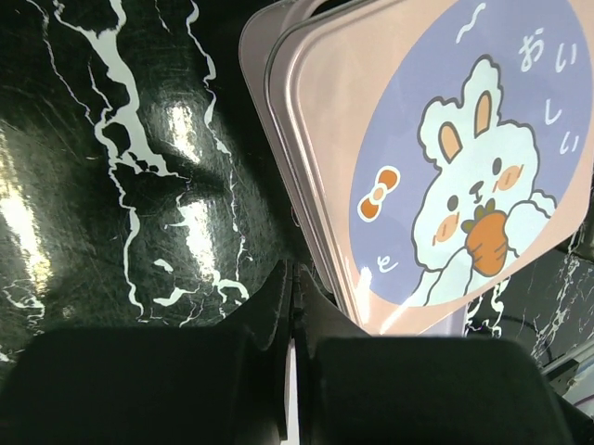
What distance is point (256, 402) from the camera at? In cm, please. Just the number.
5.1
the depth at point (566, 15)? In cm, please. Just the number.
16.0
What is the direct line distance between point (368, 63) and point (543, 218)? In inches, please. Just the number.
6.5
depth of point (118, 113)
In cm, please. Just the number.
15.3
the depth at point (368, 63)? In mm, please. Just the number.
122
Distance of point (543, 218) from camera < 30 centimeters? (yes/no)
Yes.
